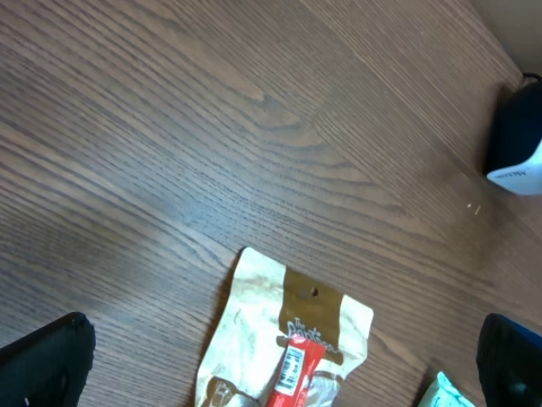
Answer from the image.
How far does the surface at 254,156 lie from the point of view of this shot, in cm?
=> 29.3 centimeters
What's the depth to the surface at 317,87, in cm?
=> 31.9 centimeters
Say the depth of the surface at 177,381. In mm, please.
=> 268 millimeters
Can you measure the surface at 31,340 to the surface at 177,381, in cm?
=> 22.1 centimeters
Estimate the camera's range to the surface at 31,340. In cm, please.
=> 7.4 centimeters
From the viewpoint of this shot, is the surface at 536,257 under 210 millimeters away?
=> No
